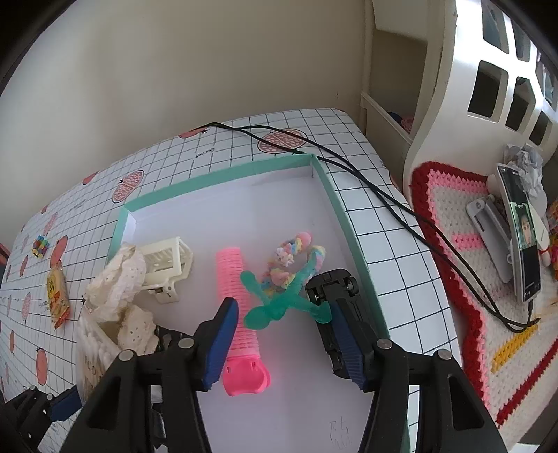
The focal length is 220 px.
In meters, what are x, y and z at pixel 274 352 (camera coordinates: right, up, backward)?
(-0.006, -0.078, -0.143)

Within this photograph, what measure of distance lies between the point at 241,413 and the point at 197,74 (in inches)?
20.13

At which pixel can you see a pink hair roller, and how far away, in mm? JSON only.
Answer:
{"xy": [234, 275], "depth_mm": 150}

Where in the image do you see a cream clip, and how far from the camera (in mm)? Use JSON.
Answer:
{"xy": [167, 261], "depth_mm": 160}

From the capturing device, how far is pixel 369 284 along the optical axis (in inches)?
5.31

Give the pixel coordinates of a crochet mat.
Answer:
[471, 244]

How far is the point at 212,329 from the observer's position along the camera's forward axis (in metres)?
0.085

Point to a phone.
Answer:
(523,237)

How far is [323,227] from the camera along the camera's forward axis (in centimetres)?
19.2

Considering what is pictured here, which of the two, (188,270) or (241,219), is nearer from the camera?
(188,270)

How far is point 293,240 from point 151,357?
0.116 m

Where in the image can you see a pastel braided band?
[289,258]

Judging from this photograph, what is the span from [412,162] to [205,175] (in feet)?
0.730

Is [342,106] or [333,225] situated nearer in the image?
[333,225]

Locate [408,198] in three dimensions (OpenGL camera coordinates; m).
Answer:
(0.142, 0.053, -0.209)

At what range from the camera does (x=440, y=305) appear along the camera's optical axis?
5.75 inches

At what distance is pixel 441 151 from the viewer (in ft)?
0.562

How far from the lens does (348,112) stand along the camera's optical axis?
1.323ft

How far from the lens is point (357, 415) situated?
0.112m

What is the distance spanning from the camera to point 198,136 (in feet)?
1.032

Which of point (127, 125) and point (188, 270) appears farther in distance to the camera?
point (127, 125)

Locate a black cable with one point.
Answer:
(361, 177)

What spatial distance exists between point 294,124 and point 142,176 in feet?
0.850
